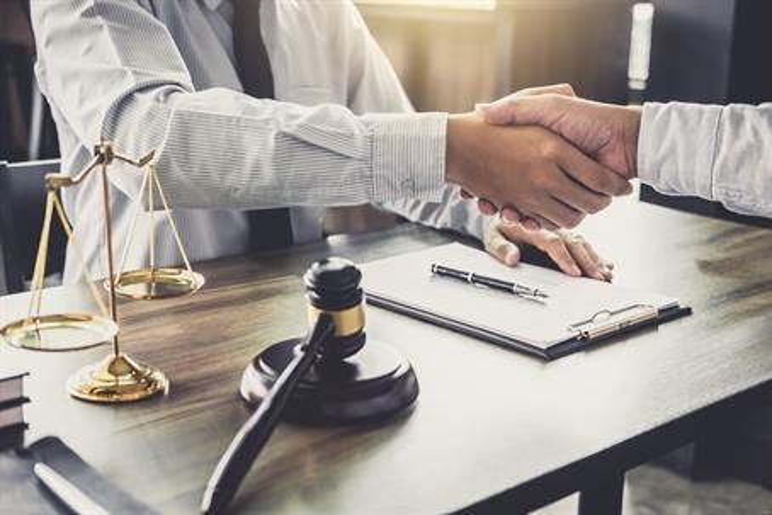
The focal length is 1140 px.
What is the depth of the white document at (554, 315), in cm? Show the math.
Edge pixels: (361, 267), (688, 311)
Real size ≈ 32.7 cm
Apparent size = √((688 − 361)² + (311 − 267)²) = 330 px
Distance from the camera = focal length × real size ÷ apparent size = 1140 × 32.7 ÷ 330 = 113.0 cm
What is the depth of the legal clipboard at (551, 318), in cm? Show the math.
Edge pixels: (361, 266), (690, 312)
Real size ≈ 32.9 cm
Apparent size = √((690 − 361)² + (312 − 266)²) = 332 px
Distance from the camera = focal length × real size ÷ apparent size = 1140 × 32.9 ÷ 332 = 113.0 cm
